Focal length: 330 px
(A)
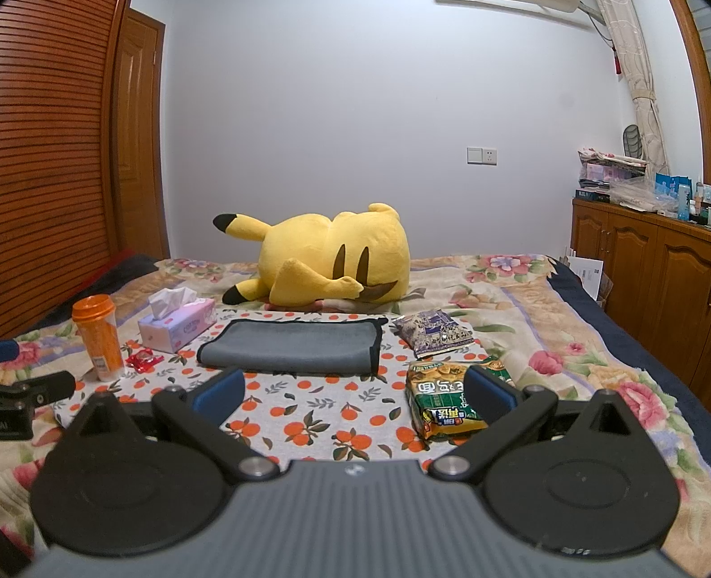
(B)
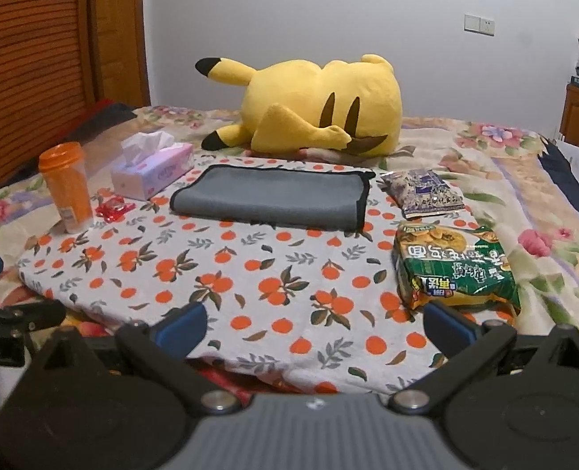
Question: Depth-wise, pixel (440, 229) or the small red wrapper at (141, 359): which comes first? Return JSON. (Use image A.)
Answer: {"value": "small red wrapper at (141, 359)"}

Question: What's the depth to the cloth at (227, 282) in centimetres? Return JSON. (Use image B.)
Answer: {"value_cm": 37.4}

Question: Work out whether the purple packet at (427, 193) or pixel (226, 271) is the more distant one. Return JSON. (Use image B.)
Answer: {"value": "purple packet at (427, 193)"}

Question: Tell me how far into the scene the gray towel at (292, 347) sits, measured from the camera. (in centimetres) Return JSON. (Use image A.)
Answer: {"value_cm": 55.6}

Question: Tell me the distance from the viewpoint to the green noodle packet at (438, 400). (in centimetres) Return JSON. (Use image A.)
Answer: {"value_cm": 36.6}

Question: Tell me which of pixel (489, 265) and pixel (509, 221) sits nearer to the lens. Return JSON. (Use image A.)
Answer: {"value": "pixel (489, 265)"}

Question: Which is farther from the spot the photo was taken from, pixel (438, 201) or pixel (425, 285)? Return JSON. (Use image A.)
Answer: {"value": "pixel (438, 201)"}

